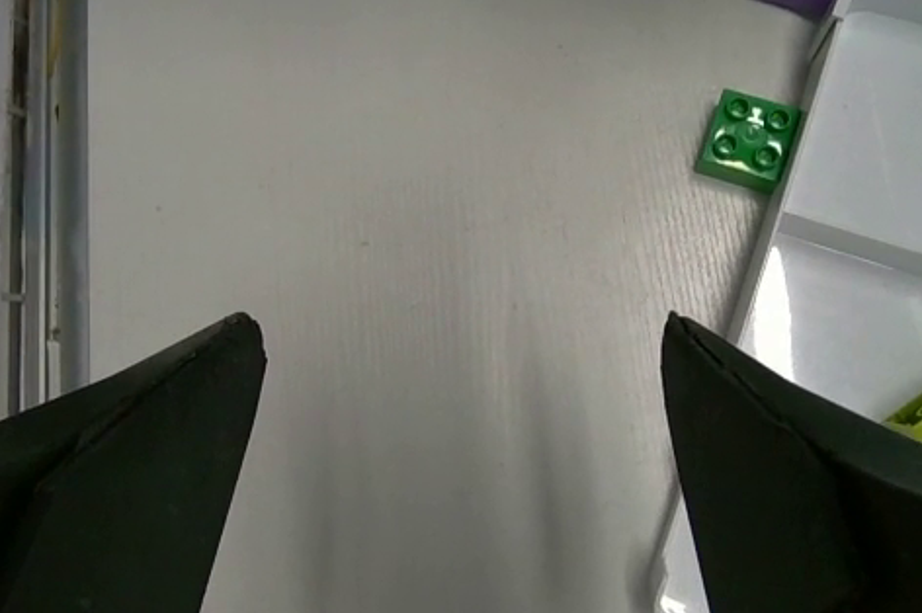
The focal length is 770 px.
### Compared with the jaws, is the white tray at x=915, y=258 on the left or the right?
Right.

### Along the tool's pointing axis, how far past the tip is the white tray at x=915, y=258? Round it. Say it as you would aloud.
Ten centimetres.

### From fingertips to the small green brick at x=747, y=151, what's the distance? Round it. Say it as you would aloud.
Twenty centimetres.

